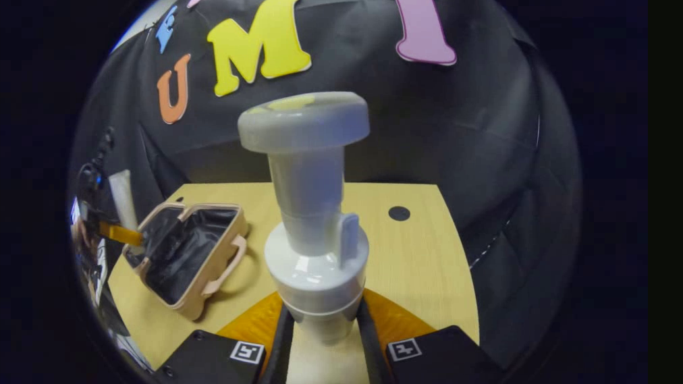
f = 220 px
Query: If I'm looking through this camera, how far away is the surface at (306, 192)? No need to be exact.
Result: around 66mm
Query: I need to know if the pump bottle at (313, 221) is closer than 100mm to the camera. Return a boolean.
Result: true
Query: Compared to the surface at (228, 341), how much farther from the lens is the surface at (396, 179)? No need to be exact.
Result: around 659mm
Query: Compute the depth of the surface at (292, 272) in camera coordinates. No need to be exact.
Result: around 80mm
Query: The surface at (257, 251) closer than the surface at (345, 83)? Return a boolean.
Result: true
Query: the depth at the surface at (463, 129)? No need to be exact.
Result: around 577mm
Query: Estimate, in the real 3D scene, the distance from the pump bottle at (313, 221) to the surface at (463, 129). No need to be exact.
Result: around 676mm
